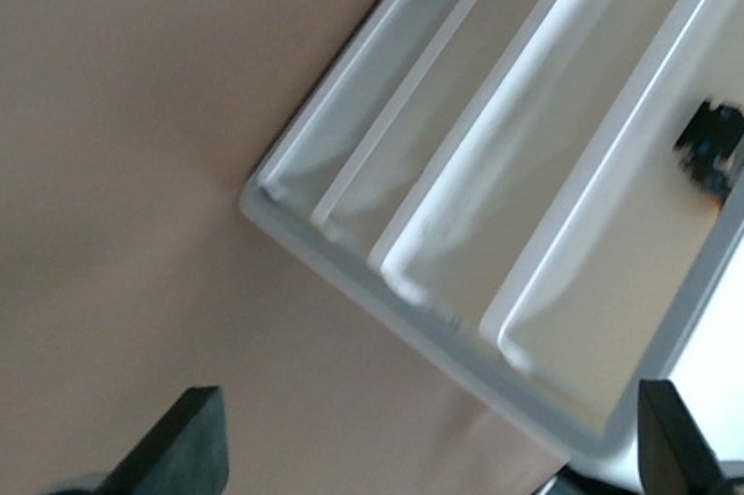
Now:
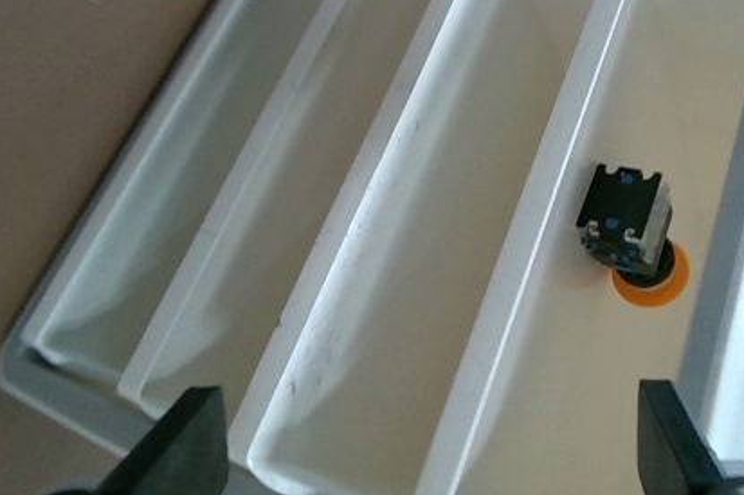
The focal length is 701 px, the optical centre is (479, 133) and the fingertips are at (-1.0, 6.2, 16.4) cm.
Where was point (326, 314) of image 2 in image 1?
[457, 182]
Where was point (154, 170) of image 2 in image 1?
[359, 71]
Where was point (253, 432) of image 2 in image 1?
[390, 250]
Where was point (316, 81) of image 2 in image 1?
[483, 9]
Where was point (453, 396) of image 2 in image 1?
[530, 246]
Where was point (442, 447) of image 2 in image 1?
[513, 280]
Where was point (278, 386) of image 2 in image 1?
[410, 221]
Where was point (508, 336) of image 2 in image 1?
[579, 213]
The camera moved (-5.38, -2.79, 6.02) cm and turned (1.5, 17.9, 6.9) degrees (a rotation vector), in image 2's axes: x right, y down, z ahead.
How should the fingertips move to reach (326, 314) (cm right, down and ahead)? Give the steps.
Match in image 1: (457, 182)
Lens distortion: small
With the camera's turn undone = (457, 182) rotated by (-1.5, -17.9, -6.9) degrees = (236, 220)
Disparity in y = 220 - 314 = -94 px
Pixels from centre = 220 - 133 = 87 px
Depth = (focal length · move down - pixels from centre · move ahead) / disparity = (701 · (-2.79) - 87 · 6.02) / (-94) = (-1955.79 - 523.74) / (-94) = -2479.53 / (-94) = 26.4 cm
Right of the camera = (x - centre x) · depth / focal length = (326 - 479) · 26.4 / 701 = -5.8 cm
Down from the camera = (y - centre y) · depth / focal length = (314 - 133) · 26.4 / 701 = 6.8 cm
From the fingertips = (right, down, depth) - fingertips = (-5.8, 6.8, 26.4) - (-1.0, 6.2, 16.4) = (-4.8, 0.6, 10.0) cm
Between the fingers? no
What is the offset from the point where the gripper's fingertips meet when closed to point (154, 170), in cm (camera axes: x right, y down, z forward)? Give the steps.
Match in image 1: (359, 71)
Lens distortion: small
With the camera's turn undone = (359, 71) rotated by (-1.5, -17.9, -6.9) degrees = (107, 114)
Disparity in y = 114 - 170 = -56 px
Pixels from centre = 114 - 133 = -19 px
Depth = (focal length · move down - pixels from centre · move ahead) / disparity = (701 · (-2.79) - (-19) · 6.02) / (-56) = (-1955.79 - (-114.38)) / (-56) = -1841.41 / (-56) = 32.9 cm
Right of the camera ≈ -15.5 cm
Down from the camera ≈ 1.7 cm
From the fingertips = (right, down, depth) - fingertips = (-15.5, 1.7, 32.9) - (-1.0, 6.2, 16.4) = (-14.5, -4.5, 16.5) cm
Between the fingers? no
